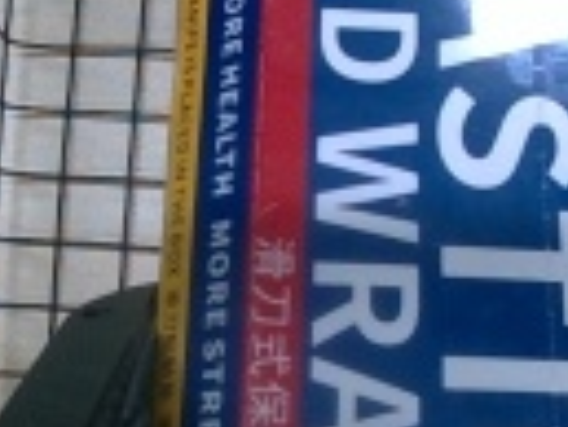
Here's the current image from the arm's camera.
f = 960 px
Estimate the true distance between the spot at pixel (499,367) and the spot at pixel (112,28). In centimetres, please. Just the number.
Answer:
13.6
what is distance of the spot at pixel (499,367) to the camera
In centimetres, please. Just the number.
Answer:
7.7
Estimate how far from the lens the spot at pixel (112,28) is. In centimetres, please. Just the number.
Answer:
19.3
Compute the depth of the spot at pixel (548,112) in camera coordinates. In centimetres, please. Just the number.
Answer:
8.4
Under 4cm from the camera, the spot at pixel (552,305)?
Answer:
no
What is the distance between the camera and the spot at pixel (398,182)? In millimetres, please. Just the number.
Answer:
82
